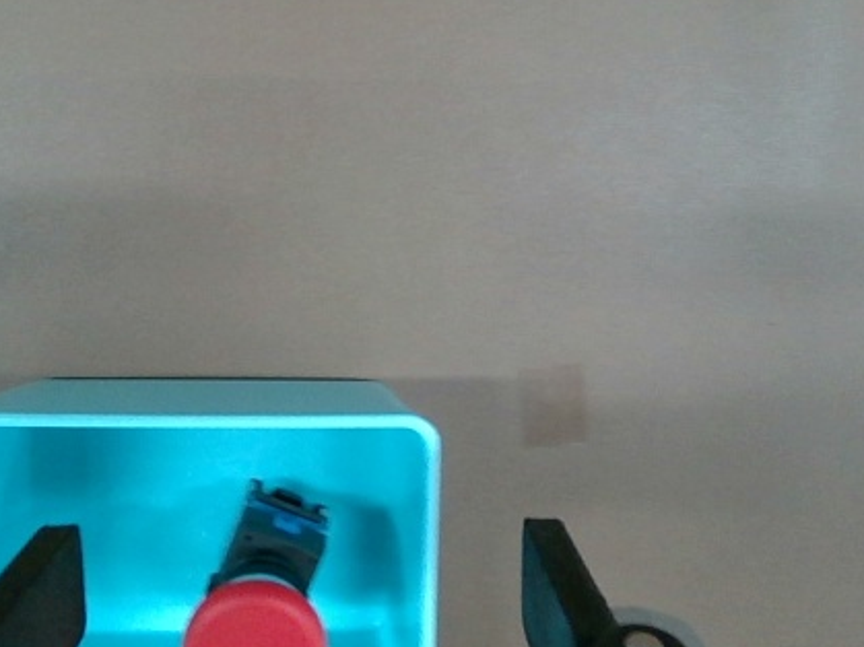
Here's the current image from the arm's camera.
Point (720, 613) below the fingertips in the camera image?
yes
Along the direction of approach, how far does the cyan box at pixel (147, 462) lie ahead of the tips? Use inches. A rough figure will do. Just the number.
5
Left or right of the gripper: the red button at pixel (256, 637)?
left
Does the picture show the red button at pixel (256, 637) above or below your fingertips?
below
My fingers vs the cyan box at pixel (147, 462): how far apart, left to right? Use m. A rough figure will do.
left: 0.06
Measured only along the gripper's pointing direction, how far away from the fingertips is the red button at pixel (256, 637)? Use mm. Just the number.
39
